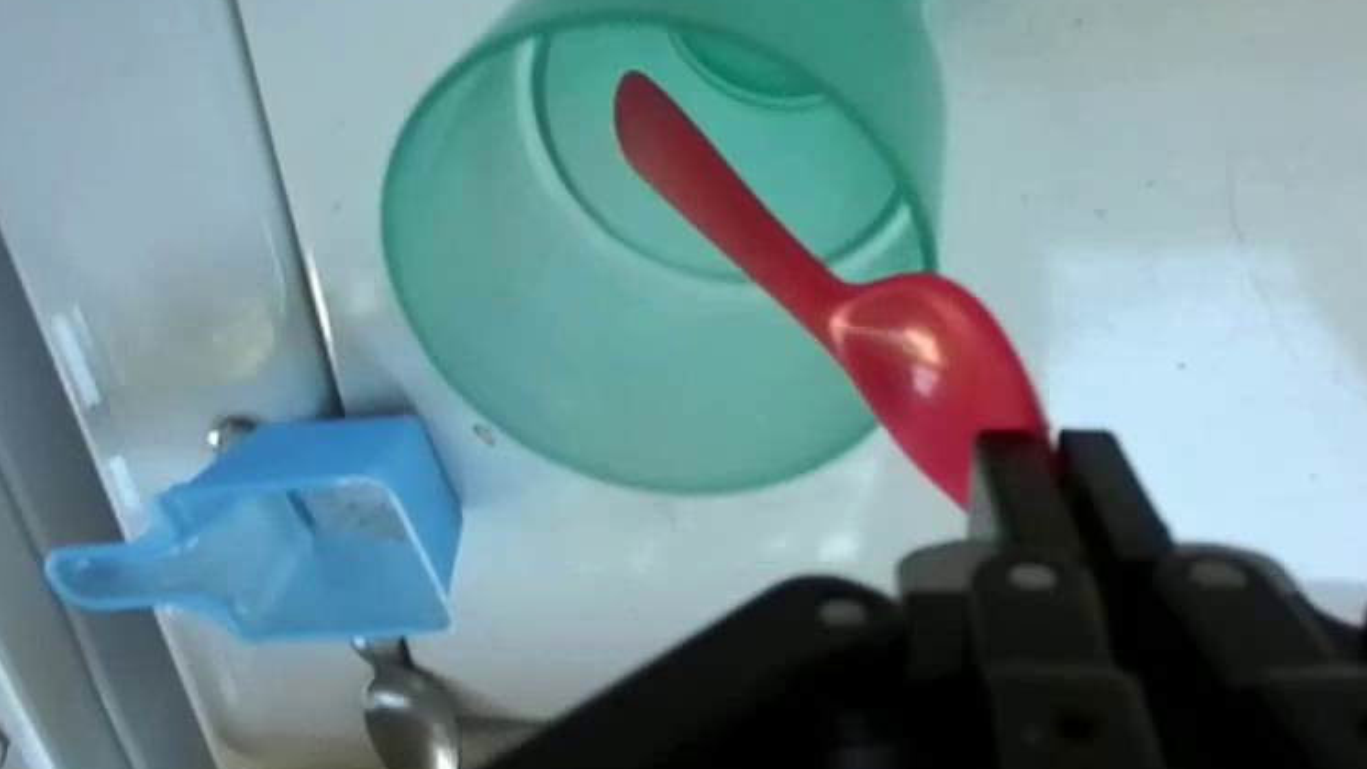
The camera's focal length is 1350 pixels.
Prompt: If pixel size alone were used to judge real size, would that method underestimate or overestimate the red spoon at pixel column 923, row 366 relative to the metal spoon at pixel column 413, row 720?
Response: Overestimate

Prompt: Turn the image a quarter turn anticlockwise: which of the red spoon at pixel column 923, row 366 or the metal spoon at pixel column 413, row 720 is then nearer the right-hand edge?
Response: The metal spoon

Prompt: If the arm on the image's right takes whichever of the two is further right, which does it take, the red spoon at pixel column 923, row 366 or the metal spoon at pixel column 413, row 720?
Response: The red spoon

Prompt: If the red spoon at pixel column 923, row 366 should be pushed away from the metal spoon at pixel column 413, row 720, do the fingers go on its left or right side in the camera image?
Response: Left

